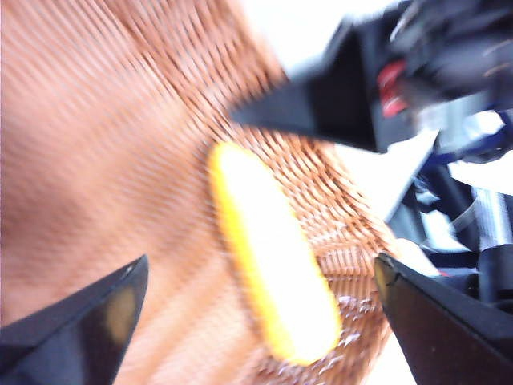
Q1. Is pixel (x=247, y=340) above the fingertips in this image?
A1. No.

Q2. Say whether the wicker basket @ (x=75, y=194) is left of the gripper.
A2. Yes

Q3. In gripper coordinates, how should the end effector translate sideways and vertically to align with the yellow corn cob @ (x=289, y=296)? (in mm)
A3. It's 19mm to the right and 81mm down in the gripper's frame.

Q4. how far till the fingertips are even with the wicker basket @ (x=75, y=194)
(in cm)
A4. 8.5cm or so.

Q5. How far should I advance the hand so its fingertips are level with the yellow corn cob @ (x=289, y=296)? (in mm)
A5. It's 93mm.

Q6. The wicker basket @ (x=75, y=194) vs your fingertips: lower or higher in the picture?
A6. In the picture, the wicker basket @ (x=75, y=194) appears higher than the fingertips.

